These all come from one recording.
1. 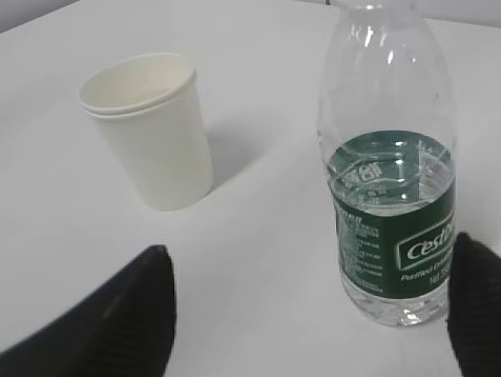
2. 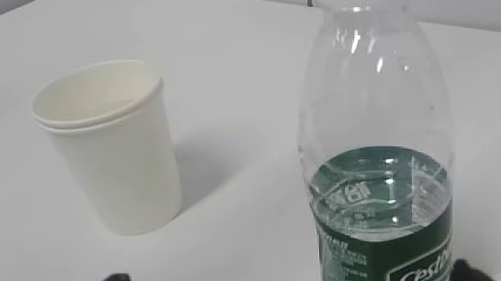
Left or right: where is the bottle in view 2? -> right
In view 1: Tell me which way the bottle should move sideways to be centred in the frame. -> left
